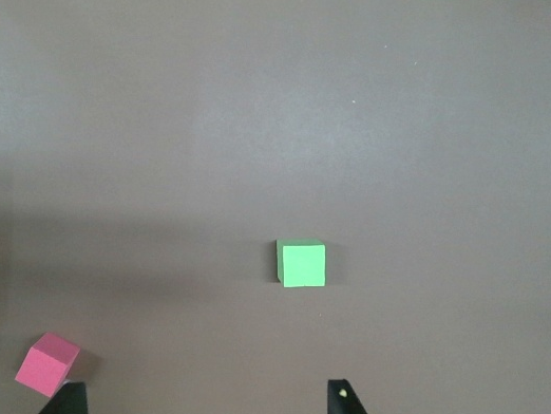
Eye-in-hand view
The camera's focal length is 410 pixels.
Query: For alignment with the green cube located at (302, 264), would you move the gripper left or right?
Options: left | right
Result: right
Query: how far is the green cube located at (302, 264) in front of gripper along the direction its pointing
Options: 291 millimetres | 208 millimetres | 408 millimetres | 148 millimetres
Result: 408 millimetres
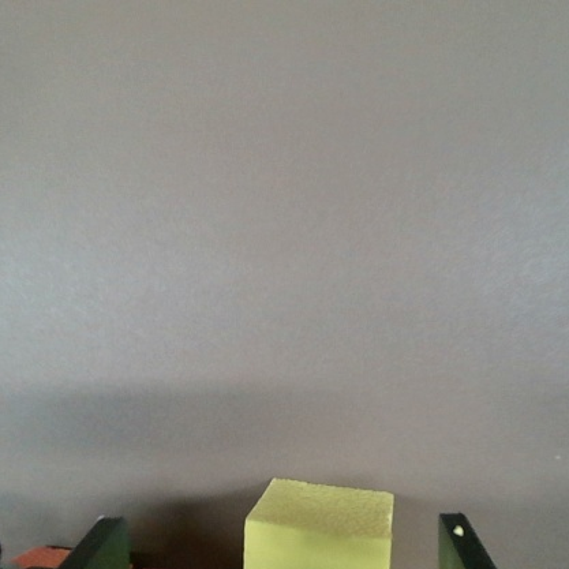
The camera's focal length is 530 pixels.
Query: For alignment with the yellow block, would you move the gripper left or right?
Options: right | left
Result: right
Query: how far is the yellow block in front of gripper along the direction its pointing
Options: 45 millimetres | 29 millimetres
Result: 29 millimetres
